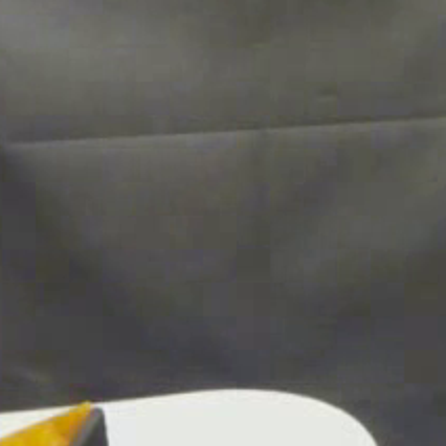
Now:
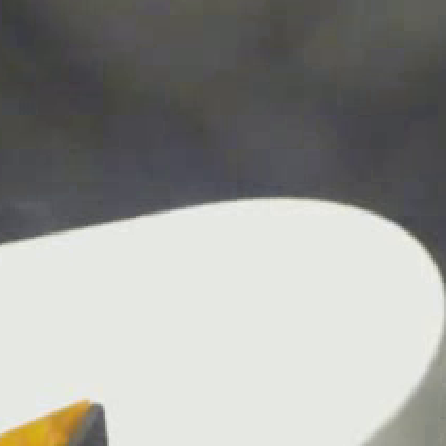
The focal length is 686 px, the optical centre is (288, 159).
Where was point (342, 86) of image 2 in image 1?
[318, 286]
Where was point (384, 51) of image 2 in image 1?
[355, 255]
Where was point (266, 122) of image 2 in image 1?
[251, 316]
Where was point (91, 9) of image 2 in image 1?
[97, 211]
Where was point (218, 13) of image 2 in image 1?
[210, 220]
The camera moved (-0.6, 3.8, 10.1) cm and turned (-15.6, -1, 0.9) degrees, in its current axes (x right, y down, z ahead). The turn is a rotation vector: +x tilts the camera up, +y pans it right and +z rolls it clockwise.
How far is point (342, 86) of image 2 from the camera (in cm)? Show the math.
Match in image 1: (318, 286)
Lens distortion: too large to triangulate
Estimated depth ~ 72.3 cm
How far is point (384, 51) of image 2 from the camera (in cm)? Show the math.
Match in image 1: (355, 255)
Lens distortion: too large to triangulate
Estimated depth ~ 70.4 cm
